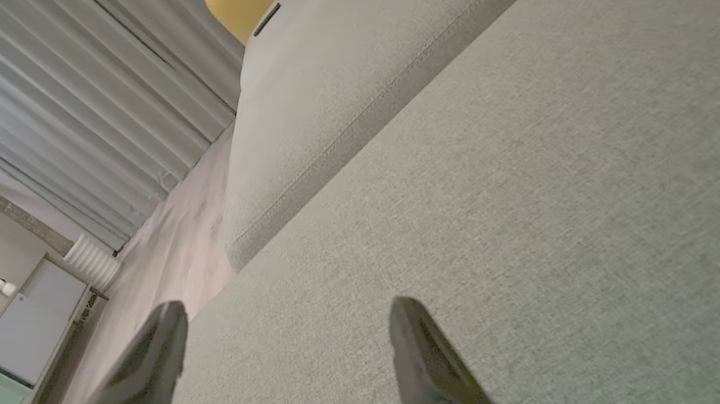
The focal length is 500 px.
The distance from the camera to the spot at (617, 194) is 21.7 centimeters.
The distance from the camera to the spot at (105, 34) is 352.9 centimeters.
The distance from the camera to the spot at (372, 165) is 40.8 centimeters.
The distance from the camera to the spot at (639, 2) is 30.0 centimeters.
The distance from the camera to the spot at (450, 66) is 44.5 centimeters.
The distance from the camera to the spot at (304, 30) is 122.0 centimeters.
